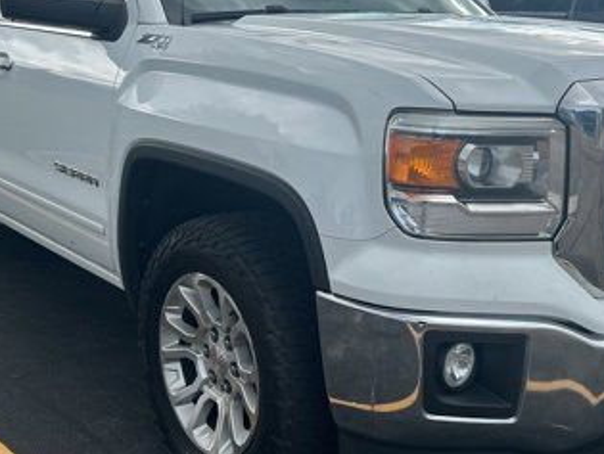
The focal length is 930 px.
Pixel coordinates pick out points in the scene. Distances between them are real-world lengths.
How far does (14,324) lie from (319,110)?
108 inches

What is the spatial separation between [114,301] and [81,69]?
71.6 inches

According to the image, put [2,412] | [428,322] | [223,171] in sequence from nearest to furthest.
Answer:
[428,322]
[223,171]
[2,412]

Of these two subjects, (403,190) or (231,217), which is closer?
(403,190)

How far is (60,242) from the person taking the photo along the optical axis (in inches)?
158

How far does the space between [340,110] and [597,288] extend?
810 millimetres

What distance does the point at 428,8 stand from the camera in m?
4.02

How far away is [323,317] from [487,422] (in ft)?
1.61

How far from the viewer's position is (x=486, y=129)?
2.34 meters

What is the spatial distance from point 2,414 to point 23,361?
545 millimetres

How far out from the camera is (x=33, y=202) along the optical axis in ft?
13.4

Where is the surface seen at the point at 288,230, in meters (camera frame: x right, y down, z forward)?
(-0.04, 0.01, 2.81)

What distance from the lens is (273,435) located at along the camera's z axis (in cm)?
268

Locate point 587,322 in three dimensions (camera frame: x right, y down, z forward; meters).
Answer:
(0.71, 0.24, 2.34)

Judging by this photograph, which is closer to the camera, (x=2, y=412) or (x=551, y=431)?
(x=551, y=431)

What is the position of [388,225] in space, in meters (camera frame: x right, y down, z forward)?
(0.22, -0.01, 2.38)

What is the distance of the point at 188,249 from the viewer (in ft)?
9.51

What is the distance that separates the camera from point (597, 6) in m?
8.87

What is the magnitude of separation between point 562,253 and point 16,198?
107 inches

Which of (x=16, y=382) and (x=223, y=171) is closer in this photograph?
(x=223, y=171)

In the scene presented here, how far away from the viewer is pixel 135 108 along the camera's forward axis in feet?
10.6

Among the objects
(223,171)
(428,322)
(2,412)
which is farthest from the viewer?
(2,412)

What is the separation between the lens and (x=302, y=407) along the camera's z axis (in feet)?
8.60
